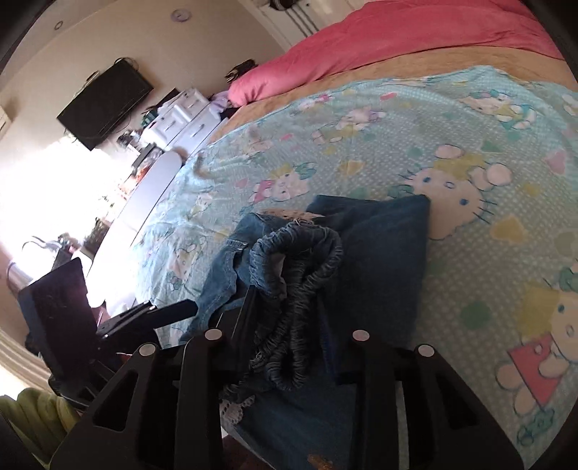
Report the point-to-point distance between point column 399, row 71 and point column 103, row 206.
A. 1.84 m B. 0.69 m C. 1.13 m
A
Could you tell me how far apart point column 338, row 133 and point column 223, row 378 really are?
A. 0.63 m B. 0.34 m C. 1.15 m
B
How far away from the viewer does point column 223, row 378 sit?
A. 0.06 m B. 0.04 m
A
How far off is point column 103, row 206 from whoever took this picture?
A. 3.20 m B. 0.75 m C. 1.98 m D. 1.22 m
D
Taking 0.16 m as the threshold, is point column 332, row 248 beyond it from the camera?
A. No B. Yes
A
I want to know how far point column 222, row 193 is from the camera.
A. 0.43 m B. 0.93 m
A
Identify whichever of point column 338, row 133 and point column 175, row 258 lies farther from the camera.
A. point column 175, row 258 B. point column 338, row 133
A
